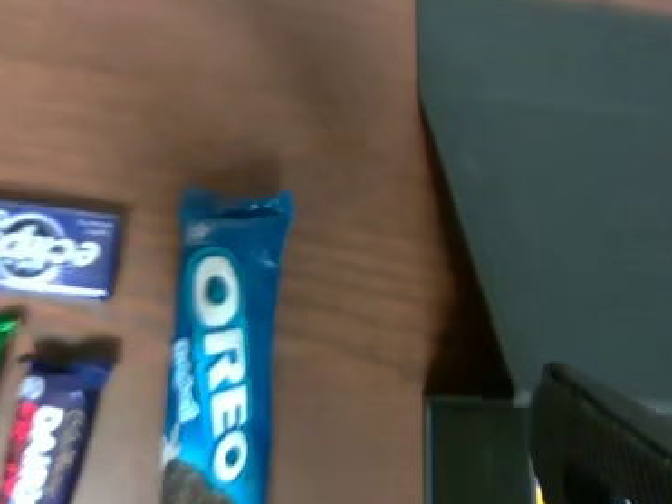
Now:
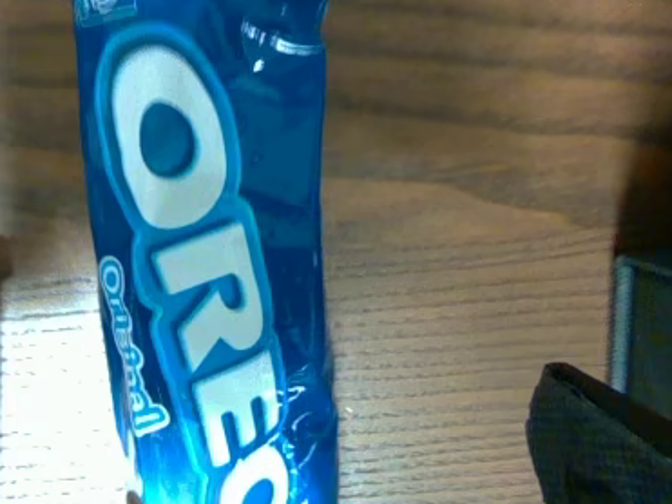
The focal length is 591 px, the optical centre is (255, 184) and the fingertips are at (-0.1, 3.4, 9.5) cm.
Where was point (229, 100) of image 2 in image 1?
[243, 278]
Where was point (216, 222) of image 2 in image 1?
[230, 325]
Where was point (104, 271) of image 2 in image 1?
[177, 346]
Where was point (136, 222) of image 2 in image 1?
[197, 322]
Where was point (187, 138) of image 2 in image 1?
[225, 290]
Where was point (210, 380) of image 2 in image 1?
[219, 394]
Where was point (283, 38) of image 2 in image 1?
[264, 259]
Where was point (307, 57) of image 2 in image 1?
[272, 267]
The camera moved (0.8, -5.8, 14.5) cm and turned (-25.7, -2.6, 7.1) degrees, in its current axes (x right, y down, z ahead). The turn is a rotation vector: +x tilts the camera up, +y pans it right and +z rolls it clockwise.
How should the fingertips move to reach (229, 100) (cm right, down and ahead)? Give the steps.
In image 1: (243, 278)
Lens distortion: small
Corrected for the turn = (243, 278) rotated by (25.7, 2.6, -7.1) degrees = (265, 7)
Disparity in y = 7 - 100 = -93 px
Pixels from centre = 7 - 184 = -177 px
Depth = (focal length * move down - pixels from centre * move ahead) / disparity = (591 * (-5.8) - (-177) * 14.5) / (-93) = (-3427.8 - (-2566.5)) / (-93) = -861.3 / (-93) = 9.3 cm
Right of the camera = (x - centre x) * depth / focal length = (229 - 255) * 9.3 / 591 = -0.4 cm
Down from the camera = (y - centre y) * depth / focal length = (100 - 184) * 9.3 / 591 = -1.3 cm
Offset = (right, down, depth) - fingertips = (-0.4, -1.3, 9.3) - (-0.1, 3.4, 9.5) = (-0.3, -4.7, -0.2) cm
Would closing now pinch that exact spot? no
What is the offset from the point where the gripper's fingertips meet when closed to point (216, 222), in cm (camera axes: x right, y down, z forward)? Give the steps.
In image 1: (230, 325)
Lens distortion: small
Corrected for the turn = (230, 325) rotated by (25.7, 2.6, -7.1) degrees = (258, 56)
Disparity in y = 56 - 222 = -166 px
Pixels from centre = 56 - 184 = -128 px
Depth = (focal length * move down - pixels from centre * move ahead) / disparity = (591 * (-5.8) - (-128) * 14.5) / (-166) = (-3427.8 - (-1856)) / (-166) = -1571.8 / (-166) = 9.5 cm
Right of the camera = (x - centre x) * depth / focal length = (216 - 255) * 9.5 / 591 = -0.6 cm
Down from the camera = (y - centre y) * depth / focal length = (222 - 184) * 9.5 / 591 = 0.6 cm
Offset = (right, down, depth) - fingertips = (-0.6, 0.6, 9.5) - (-0.1, 3.4, 9.5) = (-0.5, -2.8, 0.0) cm
Would closing now pinch that exact spot? no
